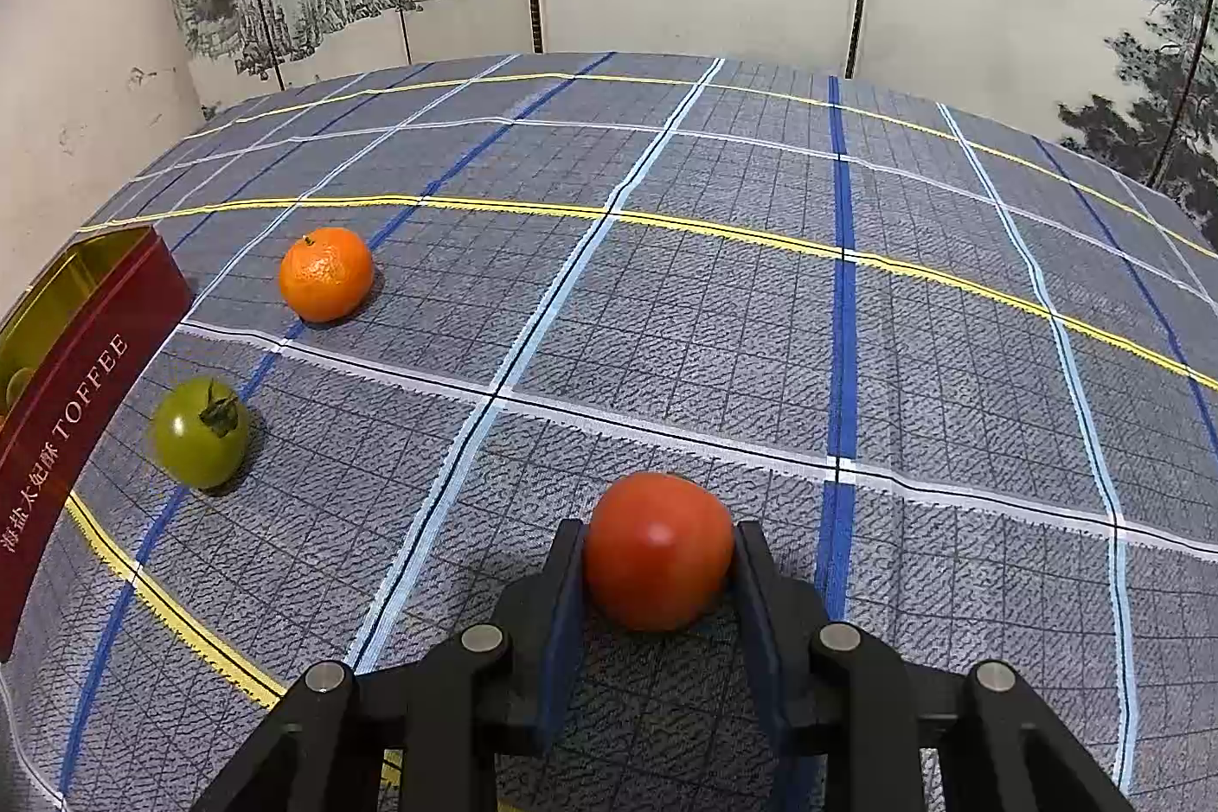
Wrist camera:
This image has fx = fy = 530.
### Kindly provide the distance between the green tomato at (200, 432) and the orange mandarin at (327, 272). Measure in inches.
3.0 inches.

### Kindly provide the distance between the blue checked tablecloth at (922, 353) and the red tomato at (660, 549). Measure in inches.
5.0 inches.

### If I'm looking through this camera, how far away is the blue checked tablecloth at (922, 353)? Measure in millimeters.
172 millimeters.

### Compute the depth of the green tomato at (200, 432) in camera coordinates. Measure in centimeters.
11.7 centimeters.

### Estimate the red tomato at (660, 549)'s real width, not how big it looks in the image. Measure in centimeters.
3.0 centimeters.

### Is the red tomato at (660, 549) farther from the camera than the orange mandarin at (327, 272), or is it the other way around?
The orange mandarin.

